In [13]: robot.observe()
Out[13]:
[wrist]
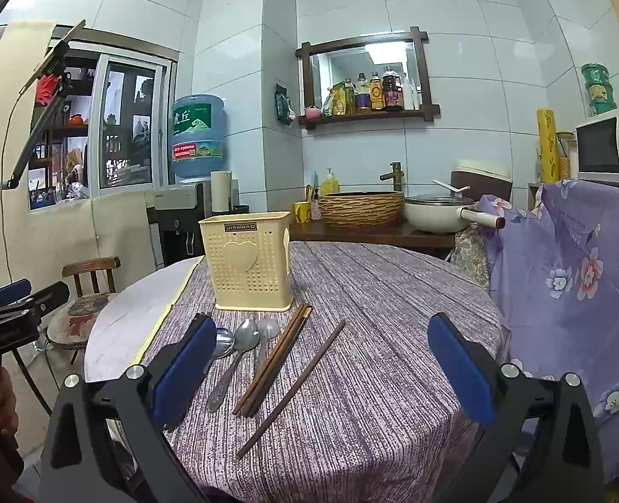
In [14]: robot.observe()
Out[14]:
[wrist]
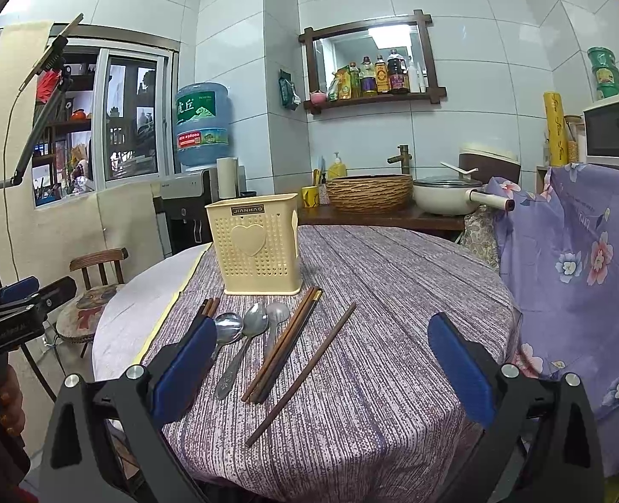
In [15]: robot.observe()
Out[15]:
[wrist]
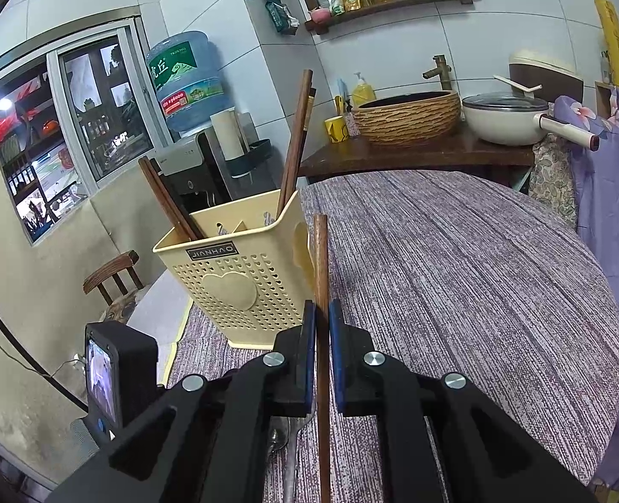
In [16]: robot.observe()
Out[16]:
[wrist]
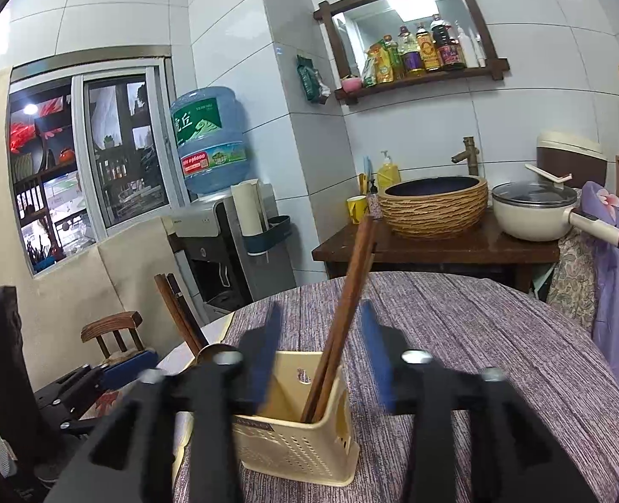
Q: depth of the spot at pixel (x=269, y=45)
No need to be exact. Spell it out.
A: seventy-two centimetres
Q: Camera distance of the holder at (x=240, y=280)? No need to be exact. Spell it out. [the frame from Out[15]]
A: twenty-two centimetres
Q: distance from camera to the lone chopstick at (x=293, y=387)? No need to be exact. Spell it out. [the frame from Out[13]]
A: twenty-five centimetres
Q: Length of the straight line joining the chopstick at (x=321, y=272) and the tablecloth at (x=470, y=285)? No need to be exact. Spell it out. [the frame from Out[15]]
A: twenty-two centimetres
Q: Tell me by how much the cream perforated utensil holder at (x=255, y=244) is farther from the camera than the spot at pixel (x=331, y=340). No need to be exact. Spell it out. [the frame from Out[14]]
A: ten centimetres
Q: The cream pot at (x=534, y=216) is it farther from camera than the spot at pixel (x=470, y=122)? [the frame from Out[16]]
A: no
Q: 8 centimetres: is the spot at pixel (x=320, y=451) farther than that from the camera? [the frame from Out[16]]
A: yes
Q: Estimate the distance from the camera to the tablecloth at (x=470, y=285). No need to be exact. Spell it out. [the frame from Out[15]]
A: twenty-six centimetres
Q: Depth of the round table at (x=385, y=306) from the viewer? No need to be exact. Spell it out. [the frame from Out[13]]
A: forty-one centimetres
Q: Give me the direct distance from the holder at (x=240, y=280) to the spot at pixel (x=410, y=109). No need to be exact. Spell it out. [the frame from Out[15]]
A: sixty-seven centimetres
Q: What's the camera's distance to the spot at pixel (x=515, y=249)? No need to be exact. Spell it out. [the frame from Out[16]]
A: fifty-three centimetres
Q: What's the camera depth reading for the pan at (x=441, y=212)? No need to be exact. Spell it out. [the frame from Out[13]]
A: eighty-two centimetres
